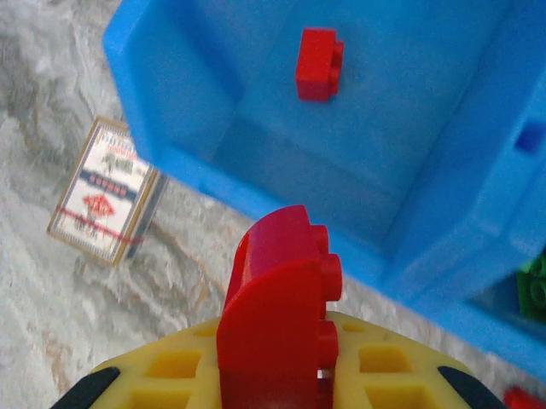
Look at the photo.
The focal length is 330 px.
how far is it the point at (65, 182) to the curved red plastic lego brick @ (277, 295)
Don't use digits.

twenty-five centimetres

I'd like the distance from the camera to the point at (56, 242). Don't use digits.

twenty-four centimetres

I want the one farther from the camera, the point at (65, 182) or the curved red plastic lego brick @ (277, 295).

the point at (65, 182)

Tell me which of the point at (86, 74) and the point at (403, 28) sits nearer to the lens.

the point at (403, 28)

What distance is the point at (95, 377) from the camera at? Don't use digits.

six centimetres

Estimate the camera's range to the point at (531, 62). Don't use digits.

eleven centimetres

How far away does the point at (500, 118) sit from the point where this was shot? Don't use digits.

eleven centimetres

